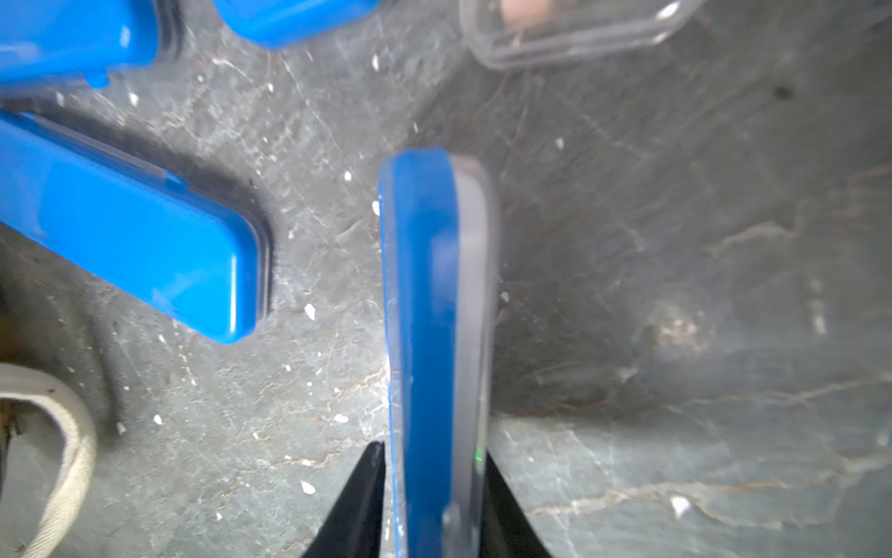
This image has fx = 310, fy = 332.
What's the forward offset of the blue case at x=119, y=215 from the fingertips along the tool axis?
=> 51 mm
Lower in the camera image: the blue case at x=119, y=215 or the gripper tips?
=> the gripper tips
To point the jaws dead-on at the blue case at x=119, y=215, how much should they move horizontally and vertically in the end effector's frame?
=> 119 mm to the left; 55 mm up
